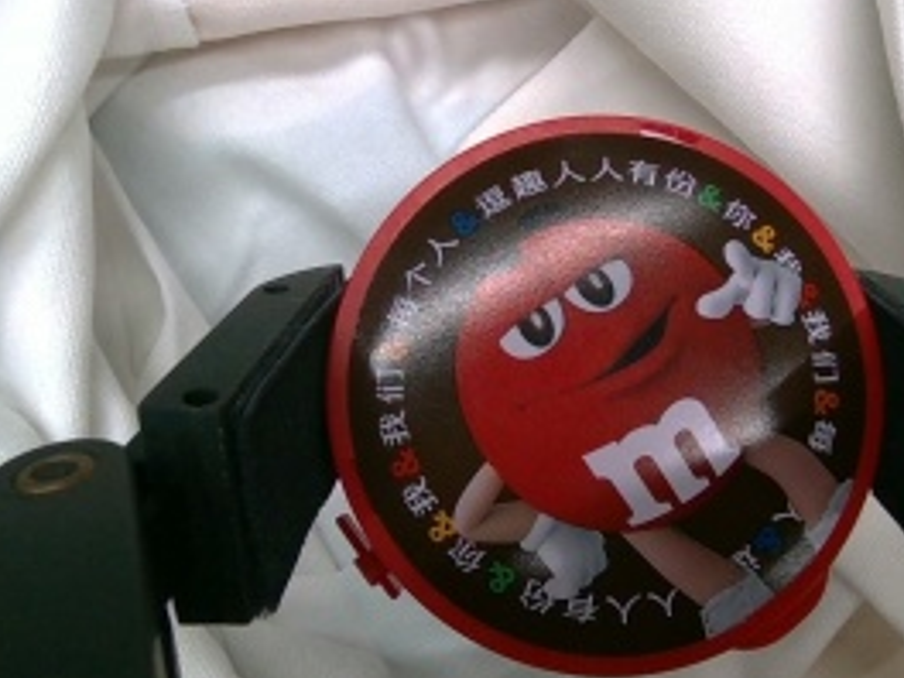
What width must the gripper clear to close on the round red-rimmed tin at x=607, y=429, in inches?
2.4 inches
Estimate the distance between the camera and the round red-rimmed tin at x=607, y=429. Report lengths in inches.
3.1 inches
